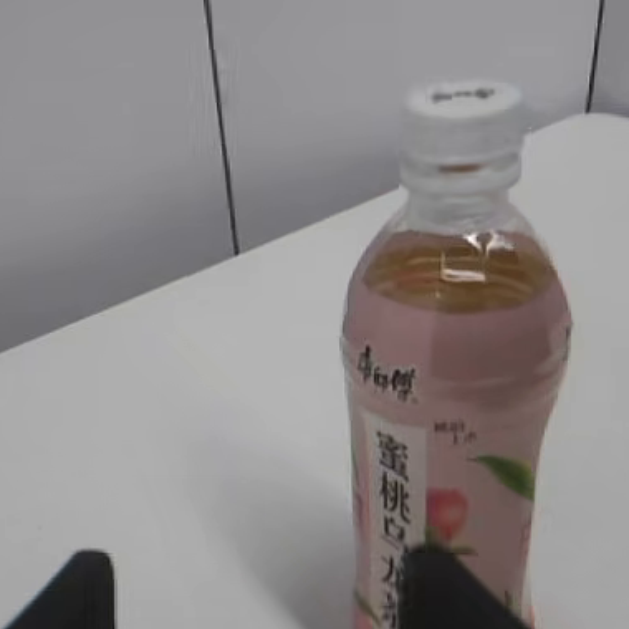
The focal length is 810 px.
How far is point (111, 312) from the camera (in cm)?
54.6
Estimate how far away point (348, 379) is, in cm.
23.8
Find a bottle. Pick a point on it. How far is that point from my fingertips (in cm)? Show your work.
Where the fingertips would meet: at (258, 607), depth ~ 12.0 cm
Bottle: at (459, 318), depth ~ 20.6 cm
Forward = object depth - fingertip depth = 20.6 - 12.0 = 8.6 cm
Right of the fingertips ~ 5.3 cm
Down from the fingertips ~ -4.8 cm
Total distance = sqrt(forward**2 + right**2 + down**2) = sqrt(8.6**2 + 5.3**2 + (-4.8)**2) = 11.2 cm
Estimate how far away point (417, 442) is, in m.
0.225
